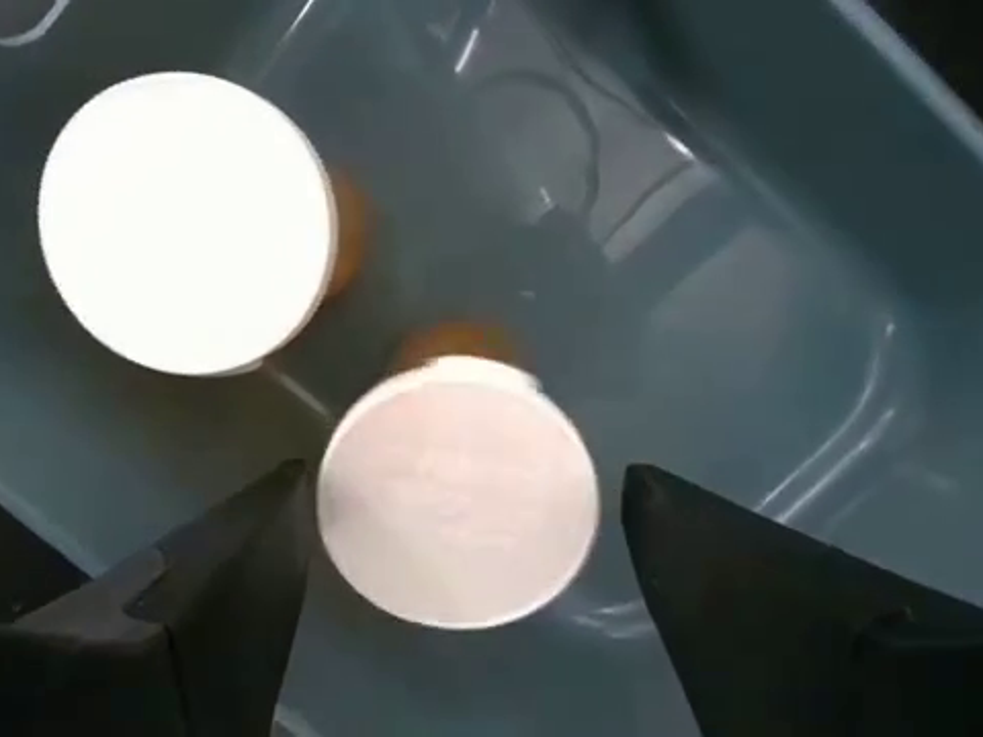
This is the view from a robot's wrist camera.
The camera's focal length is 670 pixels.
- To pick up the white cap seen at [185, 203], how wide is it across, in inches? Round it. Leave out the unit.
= 2
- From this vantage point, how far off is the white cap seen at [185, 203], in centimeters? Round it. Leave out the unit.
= 10
